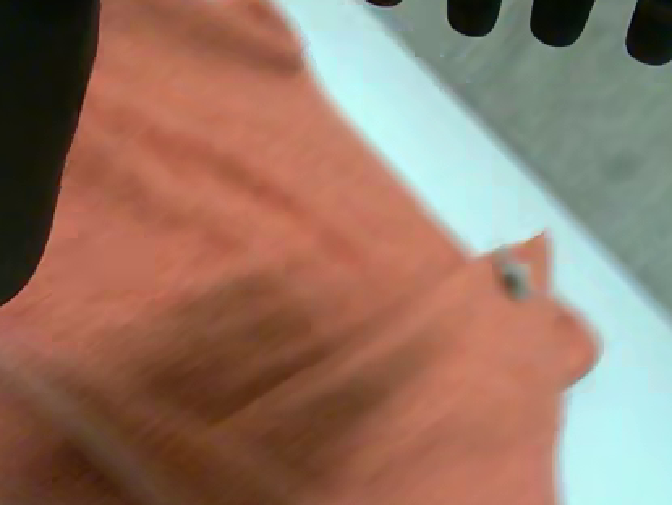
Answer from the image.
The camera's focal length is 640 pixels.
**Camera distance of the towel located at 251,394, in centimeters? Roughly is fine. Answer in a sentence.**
The distance between the lens and the towel located at 251,394 is 27 centimeters.

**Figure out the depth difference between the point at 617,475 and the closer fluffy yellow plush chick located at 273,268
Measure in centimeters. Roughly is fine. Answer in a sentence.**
I can't answer that: there isn't a fluffy yellow plush chick in the photo.

